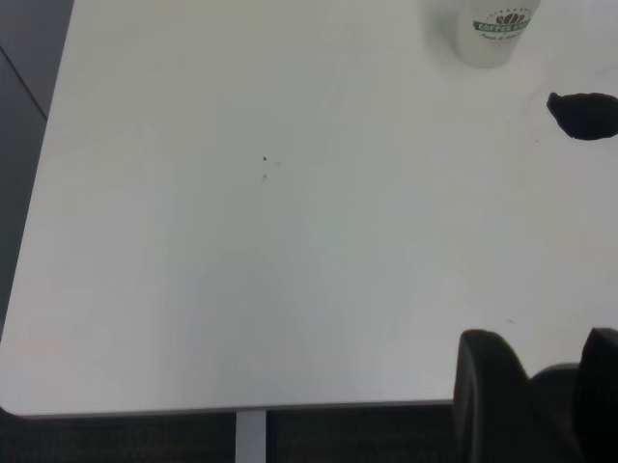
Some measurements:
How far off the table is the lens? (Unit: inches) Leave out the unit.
18.5

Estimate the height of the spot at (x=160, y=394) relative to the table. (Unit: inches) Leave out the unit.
0.0

